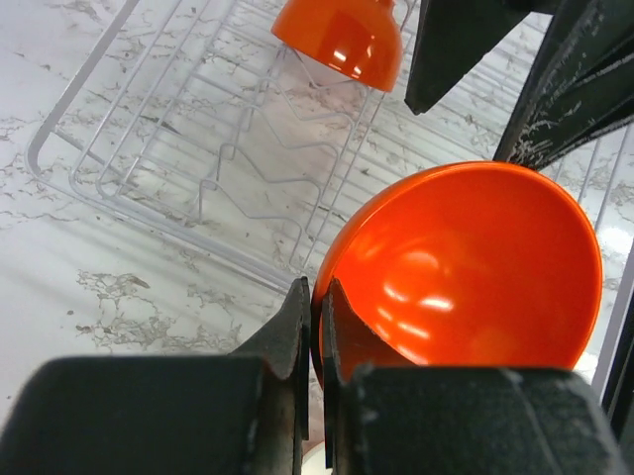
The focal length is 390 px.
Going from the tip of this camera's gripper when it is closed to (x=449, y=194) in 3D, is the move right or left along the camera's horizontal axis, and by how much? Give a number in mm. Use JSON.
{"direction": "right", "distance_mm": 51}

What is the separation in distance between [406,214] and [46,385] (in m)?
0.139

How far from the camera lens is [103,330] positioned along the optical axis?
33.1 cm

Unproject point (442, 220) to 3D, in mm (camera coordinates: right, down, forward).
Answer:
(50, -8, 164)

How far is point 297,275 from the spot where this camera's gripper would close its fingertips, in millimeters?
210

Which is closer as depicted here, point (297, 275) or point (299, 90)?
point (297, 275)

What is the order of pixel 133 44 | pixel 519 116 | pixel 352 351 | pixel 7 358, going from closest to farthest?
pixel 352 351 < pixel 519 116 < pixel 7 358 < pixel 133 44

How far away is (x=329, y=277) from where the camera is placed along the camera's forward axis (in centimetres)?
12.5

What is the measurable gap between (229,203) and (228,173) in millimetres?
29

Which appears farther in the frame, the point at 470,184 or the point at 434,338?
the point at 434,338

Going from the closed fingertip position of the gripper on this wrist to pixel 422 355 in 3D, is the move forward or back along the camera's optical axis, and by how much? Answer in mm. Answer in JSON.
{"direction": "forward", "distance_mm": 26}

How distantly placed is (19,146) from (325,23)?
29.3cm

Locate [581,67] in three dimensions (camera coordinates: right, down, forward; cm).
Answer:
(8.3, -5.5, 12.3)

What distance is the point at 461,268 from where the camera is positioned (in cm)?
17.5

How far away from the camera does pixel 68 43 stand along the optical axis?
366mm

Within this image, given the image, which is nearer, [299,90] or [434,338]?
[434,338]

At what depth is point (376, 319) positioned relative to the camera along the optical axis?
173 millimetres

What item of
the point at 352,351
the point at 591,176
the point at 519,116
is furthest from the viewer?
the point at 591,176

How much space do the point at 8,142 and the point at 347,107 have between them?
12.35 inches

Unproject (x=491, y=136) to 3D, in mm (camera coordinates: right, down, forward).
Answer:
(176, -107, 402)

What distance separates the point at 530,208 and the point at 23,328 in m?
0.387

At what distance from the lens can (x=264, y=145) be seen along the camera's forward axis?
0.372 meters

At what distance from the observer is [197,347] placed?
33.8 cm

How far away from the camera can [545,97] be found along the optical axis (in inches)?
5.01

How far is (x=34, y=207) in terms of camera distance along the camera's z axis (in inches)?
13.40

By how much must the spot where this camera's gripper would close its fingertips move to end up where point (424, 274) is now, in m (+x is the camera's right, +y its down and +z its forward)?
(0.048, -0.002, 0.027)

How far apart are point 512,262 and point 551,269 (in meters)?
0.015
